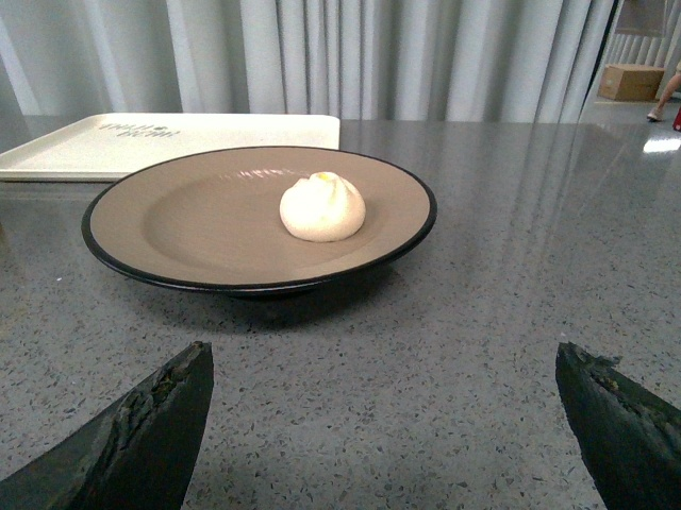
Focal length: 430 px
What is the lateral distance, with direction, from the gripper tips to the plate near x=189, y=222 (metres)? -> 0.115 m to the left
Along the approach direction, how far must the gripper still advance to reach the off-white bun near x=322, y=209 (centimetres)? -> 17.2 cm
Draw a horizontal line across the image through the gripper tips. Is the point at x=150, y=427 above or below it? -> below
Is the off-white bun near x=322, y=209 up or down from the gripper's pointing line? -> down
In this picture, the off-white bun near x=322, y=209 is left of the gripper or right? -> left
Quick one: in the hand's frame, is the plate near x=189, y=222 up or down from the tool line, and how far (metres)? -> 0.057 m down
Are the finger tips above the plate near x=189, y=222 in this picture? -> no
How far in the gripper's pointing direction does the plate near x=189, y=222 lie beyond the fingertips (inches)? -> 7.7 in
